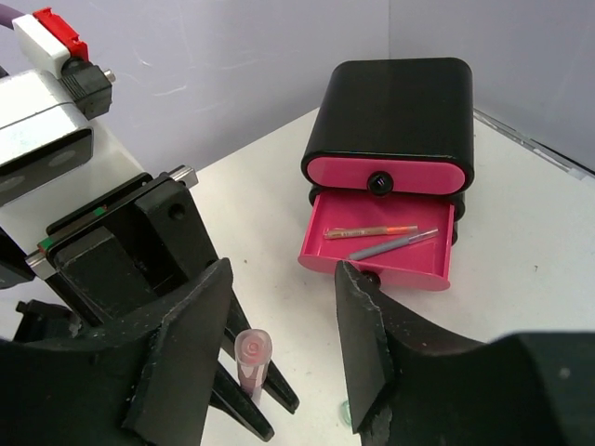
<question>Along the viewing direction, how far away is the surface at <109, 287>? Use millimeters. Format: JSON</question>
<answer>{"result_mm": 147}</answer>
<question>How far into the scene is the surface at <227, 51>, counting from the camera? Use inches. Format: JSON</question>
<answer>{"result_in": 25.7}</answer>
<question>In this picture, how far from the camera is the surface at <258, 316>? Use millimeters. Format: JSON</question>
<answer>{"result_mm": 515}</answer>
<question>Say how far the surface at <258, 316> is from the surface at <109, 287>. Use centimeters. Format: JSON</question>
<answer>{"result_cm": 38.2}</answer>
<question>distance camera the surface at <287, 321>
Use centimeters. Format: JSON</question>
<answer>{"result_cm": 50.2}</answer>
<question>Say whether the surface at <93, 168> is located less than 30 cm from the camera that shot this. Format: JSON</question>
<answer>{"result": true}</answer>
